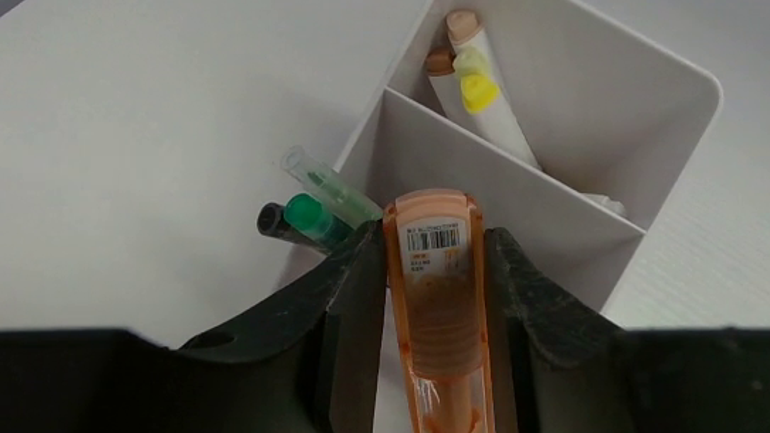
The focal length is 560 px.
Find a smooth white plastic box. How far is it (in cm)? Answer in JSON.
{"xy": [616, 111], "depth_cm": 19.8}
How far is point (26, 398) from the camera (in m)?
0.032
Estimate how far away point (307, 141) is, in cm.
28.1
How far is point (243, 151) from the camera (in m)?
0.273
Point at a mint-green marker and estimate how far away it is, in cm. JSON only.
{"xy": [307, 216], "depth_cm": 15.1}
